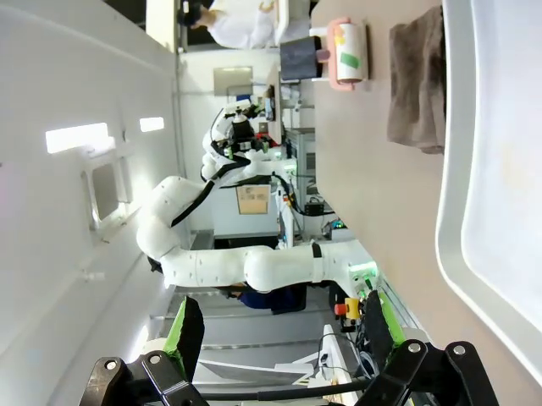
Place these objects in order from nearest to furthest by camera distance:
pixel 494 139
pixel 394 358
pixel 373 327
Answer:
pixel 394 358 → pixel 373 327 → pixel 494 139

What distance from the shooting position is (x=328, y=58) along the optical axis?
20.18 inches

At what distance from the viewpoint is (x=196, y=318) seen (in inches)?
4.62

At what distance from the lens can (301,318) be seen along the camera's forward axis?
3.60m

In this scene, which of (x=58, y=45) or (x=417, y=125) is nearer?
(x=417, y=125)

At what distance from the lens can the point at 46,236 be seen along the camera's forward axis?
1833 millimetres

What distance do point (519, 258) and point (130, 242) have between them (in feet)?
11.81

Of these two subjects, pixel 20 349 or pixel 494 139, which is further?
pixel 20 349

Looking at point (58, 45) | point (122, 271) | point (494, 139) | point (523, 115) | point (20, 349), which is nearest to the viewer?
point (523, 115)

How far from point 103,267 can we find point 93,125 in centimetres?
136.9

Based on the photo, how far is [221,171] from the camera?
3.082ft

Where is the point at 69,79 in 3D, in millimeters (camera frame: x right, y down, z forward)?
(-1728, -1121, 2091)

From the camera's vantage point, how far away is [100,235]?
2651 mm

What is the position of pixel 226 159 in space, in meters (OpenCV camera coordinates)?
(-0.136, -0.153, 0.932)

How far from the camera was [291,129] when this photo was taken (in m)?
2.58

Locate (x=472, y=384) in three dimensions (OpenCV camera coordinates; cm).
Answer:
(6.0, 5.3, 6.8)

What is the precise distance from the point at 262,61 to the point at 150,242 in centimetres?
515.0

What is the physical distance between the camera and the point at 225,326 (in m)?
3.66

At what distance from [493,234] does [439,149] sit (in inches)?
4.94

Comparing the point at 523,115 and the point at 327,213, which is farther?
the point at 327,213

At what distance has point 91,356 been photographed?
2119 millimetres

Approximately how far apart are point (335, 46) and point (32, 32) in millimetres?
2340

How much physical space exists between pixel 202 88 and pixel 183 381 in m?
5.72
